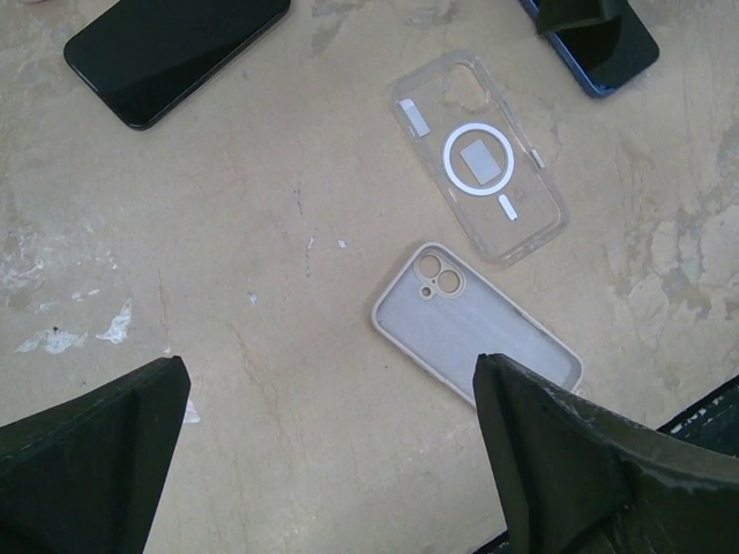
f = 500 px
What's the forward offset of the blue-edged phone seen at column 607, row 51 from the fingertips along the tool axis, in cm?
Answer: 30.7 centimetres
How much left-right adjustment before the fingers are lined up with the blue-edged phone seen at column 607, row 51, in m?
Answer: right 0.201 metres
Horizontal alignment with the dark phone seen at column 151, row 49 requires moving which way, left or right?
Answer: left
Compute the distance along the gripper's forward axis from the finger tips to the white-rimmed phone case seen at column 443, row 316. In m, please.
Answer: 0.137 metres
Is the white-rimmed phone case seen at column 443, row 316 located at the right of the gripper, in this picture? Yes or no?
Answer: yes
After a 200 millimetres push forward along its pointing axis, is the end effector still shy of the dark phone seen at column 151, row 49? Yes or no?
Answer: yes
